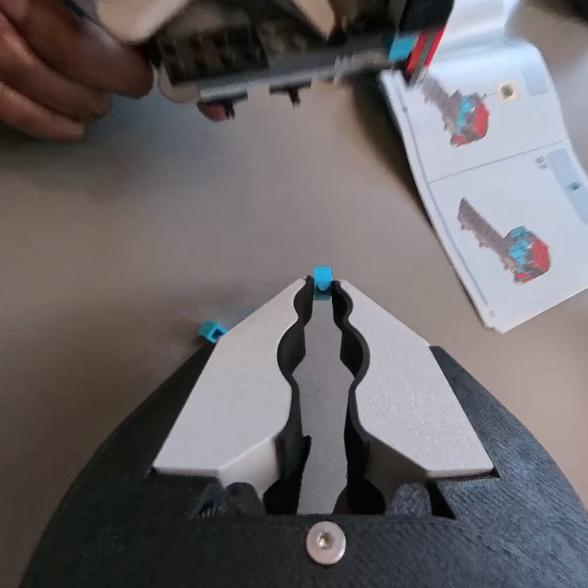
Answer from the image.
### Looking at this photo, what's the depth of the spot at (252, 304)? In centimeters, please.
Looks like 17.7 centimetres.

### Which sits further from the lens, the spot at (267, 502) or the spot at (459, 255)?
That would be the spot at (459, 255).

### Any idea how far the spot at (305, 500) is from the spot at (459, 255)? In centimeters, please.
Estimated: 15.8 centimetres.

